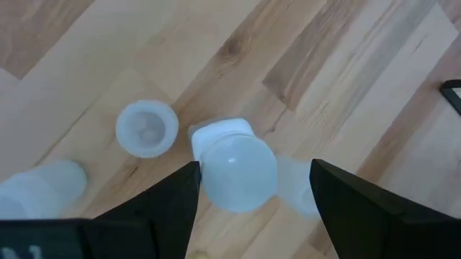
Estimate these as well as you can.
**Sideways bump of the white cap at pixel (x=148, y=123) with the gripper: leading edge is right or left, camera view?**
left

**Suppose the white cap at pixel (x=148, y=123) and the white bottle at pixel (x=40, y=191) switched positions. On which side of the white cap at pixel (x=148, y=123) would the white bottle at pixel (x=40, y=191) then be, right or left?**
right

**Measuring the gap starting at the gripper and ending at the white bottle at pixel (x=40, y=191), which direction would the ruler point, from the camera's view, left or right?**
left

